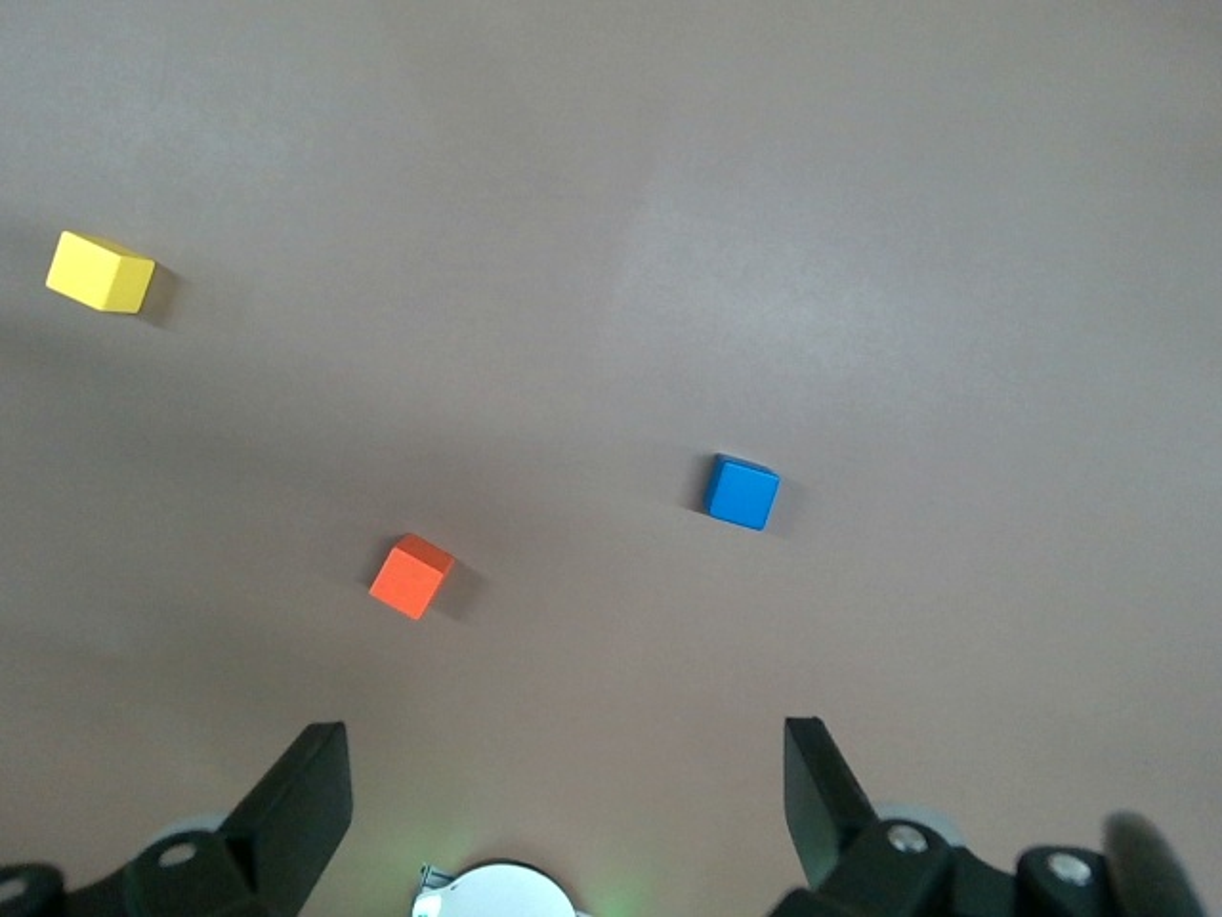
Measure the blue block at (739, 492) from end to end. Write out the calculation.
Physical size ≈ 5.4 cm
Endpoints: (709, 482), (771, 503)
Size in pixels = √((771 - 709)² + (503 - 482)²) = 65 px
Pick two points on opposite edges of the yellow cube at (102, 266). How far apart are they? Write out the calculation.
Physical size ≈ 5.5 cm
Endpoints: (90, 305), (110, 242)
Size in pixels = √((110 - 90)² + (305 - 242)²) = 66 px
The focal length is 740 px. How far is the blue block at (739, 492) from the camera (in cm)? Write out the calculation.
Distance = focal length × physical size / size in pixels = 740 × 5.4 / 65 = 61.5 cm
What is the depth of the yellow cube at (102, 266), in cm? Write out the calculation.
Distance = focal length × physical size / size in pixels = 740 × 5.5 / 66 = 61.7 cm
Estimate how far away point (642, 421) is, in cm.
66.3
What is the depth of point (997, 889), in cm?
10.1
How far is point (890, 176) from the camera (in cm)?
62.6
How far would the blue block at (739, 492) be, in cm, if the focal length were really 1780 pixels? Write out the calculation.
Distance = focal length × physical size / size in pixels = 1780 × 5.4 / 65 = 147.9 cm
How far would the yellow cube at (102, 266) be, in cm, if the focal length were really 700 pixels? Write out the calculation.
Distance = focal length × physical size / size in pixels = 700 × 5.5 / 66 = 58.3 cm
